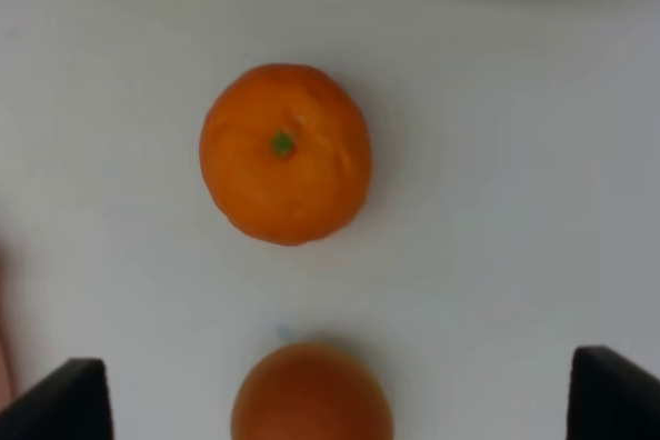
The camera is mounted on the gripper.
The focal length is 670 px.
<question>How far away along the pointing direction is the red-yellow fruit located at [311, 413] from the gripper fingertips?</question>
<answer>4.4 in</answer>
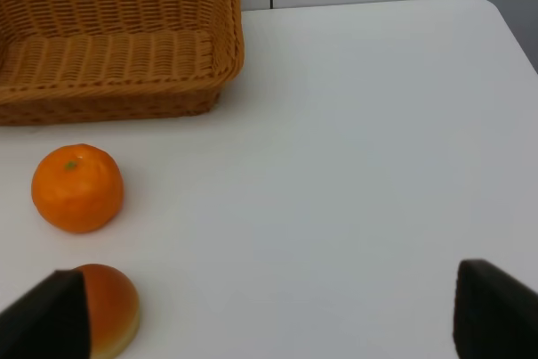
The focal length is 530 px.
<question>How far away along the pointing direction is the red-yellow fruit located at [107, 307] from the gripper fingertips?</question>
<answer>7.5 in</answer>
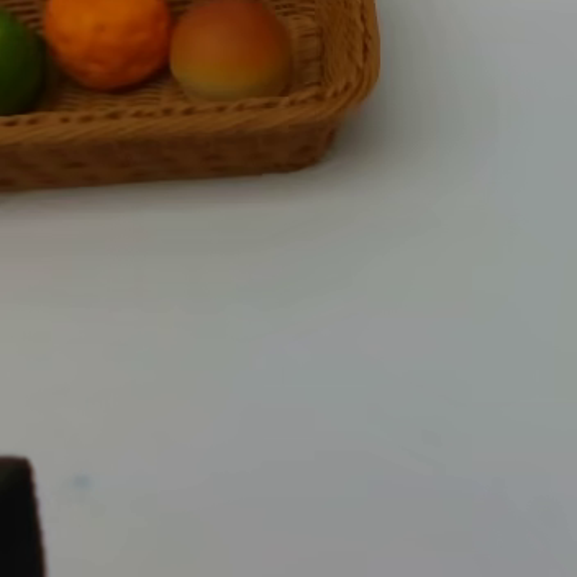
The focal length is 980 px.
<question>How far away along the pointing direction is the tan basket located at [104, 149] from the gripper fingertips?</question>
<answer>15.6 in</answer>
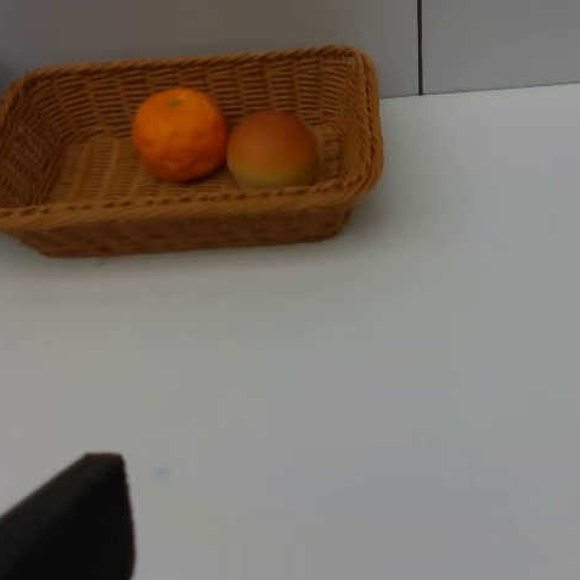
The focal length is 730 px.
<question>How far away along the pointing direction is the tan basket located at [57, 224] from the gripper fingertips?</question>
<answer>14.5 in</answer>
